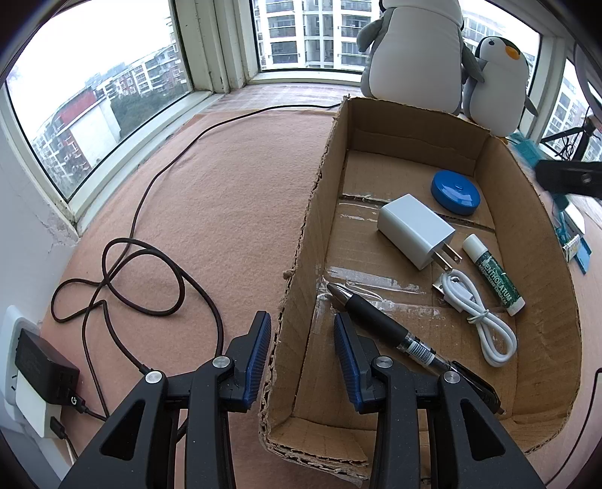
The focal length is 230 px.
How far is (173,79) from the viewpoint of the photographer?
1.020 ft

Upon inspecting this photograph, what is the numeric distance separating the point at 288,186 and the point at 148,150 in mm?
260

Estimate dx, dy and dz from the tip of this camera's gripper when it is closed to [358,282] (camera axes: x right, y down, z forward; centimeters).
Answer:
(3.6, -1.8, 1.5)

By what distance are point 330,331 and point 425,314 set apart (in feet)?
0.204

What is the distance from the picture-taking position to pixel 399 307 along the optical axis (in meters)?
0.133

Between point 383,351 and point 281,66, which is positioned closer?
point 383,351

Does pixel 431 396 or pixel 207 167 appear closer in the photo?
pixel 431 396

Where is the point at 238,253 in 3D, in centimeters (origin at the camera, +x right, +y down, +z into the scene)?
(-4.7, -0.2, 16.7)

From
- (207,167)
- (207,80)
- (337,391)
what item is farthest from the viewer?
(207,80)

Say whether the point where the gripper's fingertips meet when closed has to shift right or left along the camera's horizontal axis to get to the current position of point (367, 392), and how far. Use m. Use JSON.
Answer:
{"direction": "right", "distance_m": 0.023}

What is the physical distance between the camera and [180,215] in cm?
19.3

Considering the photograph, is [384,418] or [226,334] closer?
[384,418]

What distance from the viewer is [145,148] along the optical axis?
27.7cm

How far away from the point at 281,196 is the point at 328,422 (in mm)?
173

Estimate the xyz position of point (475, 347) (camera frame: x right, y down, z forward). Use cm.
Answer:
(11.4, 6.0, 11.1)

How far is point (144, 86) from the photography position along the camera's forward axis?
257mm

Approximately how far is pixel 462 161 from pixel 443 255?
0.132 metres

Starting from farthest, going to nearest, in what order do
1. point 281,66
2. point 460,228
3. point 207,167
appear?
point 281,66 > point 207,167 > point 460,228

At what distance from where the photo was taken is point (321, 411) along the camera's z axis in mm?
104

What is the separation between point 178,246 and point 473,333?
0.233 meters

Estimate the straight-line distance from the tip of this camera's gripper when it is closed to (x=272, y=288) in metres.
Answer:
0.031

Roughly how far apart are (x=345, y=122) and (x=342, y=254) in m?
0.127

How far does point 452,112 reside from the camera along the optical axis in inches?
10.70

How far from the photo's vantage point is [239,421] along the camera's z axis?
106 millimetres

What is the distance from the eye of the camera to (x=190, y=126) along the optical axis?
0.310 metres

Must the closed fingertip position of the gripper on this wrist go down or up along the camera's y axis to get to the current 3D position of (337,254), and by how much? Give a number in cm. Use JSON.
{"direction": "up", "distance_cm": 3.6}

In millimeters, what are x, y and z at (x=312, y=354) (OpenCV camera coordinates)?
(6, 55, 120)
